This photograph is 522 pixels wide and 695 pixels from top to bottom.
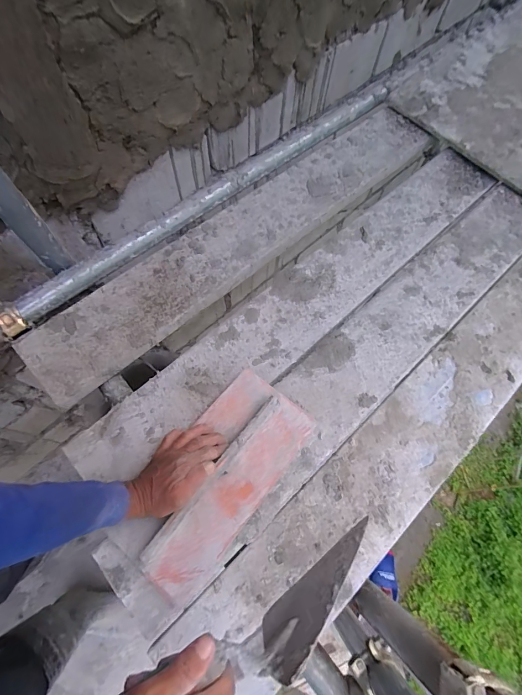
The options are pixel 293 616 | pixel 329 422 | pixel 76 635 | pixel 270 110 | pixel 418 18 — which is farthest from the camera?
pixel 418 18

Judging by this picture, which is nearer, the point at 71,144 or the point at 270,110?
the point at 71,144

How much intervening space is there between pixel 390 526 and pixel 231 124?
100.2 centimetres

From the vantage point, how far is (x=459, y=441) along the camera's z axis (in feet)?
1.916

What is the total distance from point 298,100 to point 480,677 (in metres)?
1.293

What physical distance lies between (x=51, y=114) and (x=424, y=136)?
32.29 inches

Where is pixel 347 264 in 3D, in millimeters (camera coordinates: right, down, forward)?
(180, -172, 717)

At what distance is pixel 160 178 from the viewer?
90.6 cm

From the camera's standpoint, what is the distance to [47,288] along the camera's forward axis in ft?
2.042

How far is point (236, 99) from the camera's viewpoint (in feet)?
2.866

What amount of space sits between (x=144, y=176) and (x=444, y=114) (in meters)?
0.765

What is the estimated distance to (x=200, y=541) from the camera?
496mm

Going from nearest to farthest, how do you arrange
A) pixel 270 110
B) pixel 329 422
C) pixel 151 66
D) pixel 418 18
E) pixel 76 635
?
pixel 329 422 < pixel 151 66 < pixel 76 635 < pixel 270 110 < pixel 418 18

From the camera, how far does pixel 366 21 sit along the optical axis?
41.10 inches

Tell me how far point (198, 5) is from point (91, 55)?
0.786ft

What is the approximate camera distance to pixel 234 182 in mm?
747

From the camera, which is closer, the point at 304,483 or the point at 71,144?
the point at 304,483

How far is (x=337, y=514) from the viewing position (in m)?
0.537

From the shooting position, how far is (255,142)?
1.051 meters

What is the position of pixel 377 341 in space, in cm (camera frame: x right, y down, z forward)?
(21.8, -1.1, 64.7)

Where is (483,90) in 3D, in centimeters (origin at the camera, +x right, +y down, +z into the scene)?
(58.0, -67.1, 89.9)

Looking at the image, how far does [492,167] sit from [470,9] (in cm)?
117.7

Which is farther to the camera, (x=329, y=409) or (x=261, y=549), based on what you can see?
(x=329, y=409)
